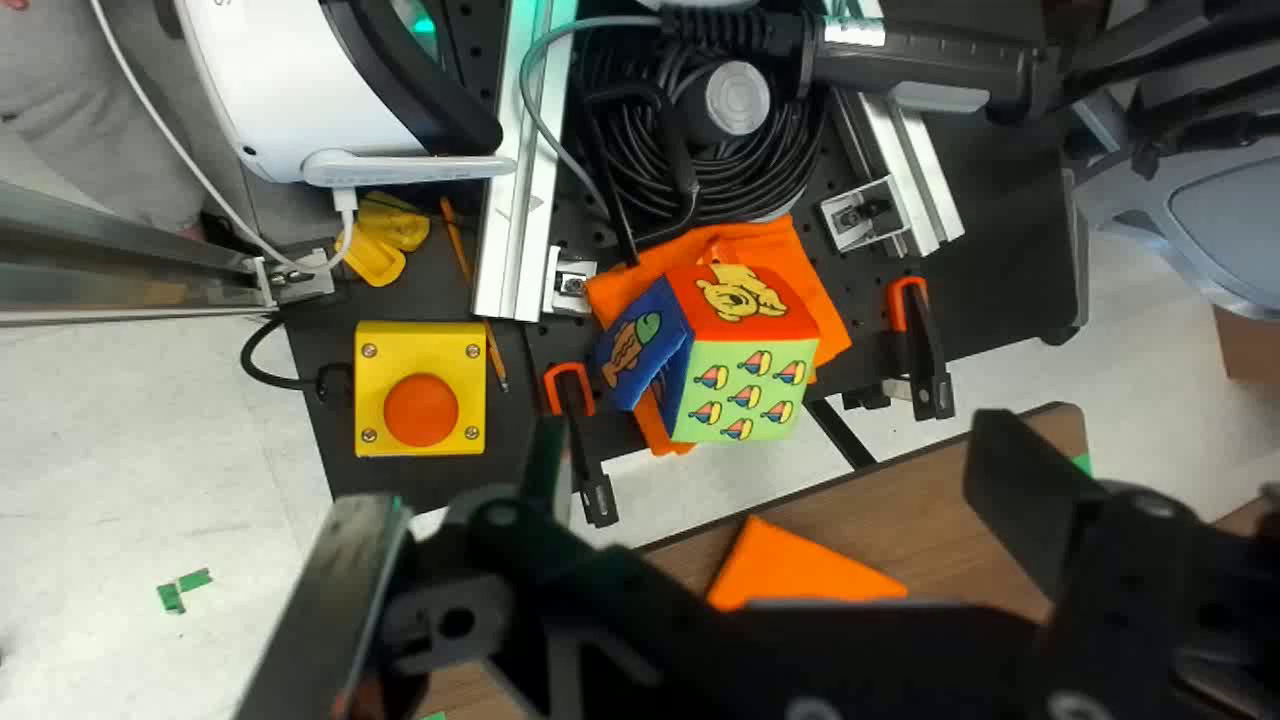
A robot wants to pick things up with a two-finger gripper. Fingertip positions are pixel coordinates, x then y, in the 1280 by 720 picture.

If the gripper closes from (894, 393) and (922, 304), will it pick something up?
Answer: No

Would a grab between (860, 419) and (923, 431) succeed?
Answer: No

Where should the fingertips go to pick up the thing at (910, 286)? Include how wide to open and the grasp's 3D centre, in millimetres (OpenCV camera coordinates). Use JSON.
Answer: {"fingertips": [[872, 372], [943, 325]], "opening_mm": 72, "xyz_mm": [205, -11, 567]}

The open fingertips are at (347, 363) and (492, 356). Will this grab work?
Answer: Yes

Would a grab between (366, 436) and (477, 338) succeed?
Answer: No

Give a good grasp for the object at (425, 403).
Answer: [[344, 387], [495, 386]]

